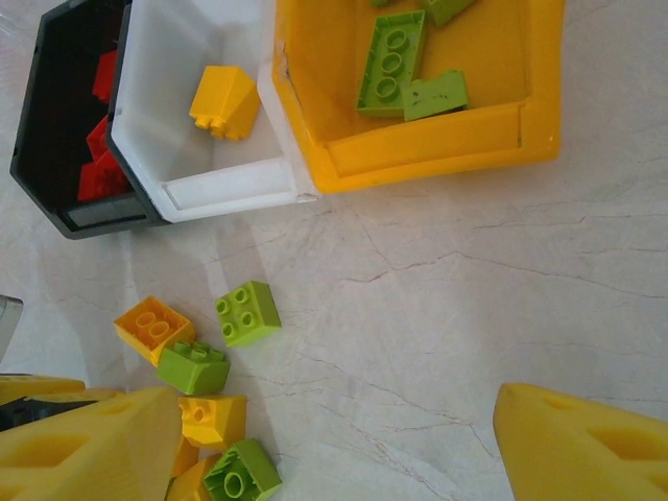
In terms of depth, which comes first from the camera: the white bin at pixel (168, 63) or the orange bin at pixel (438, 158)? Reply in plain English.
The orange bin is closer to the camera.
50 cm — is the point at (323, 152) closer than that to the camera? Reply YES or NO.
YES
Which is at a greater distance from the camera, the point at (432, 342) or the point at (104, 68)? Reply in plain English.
Probably the point at (104, 68).
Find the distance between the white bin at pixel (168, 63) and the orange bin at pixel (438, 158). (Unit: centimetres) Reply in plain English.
About 20.6 cm, straight-line.
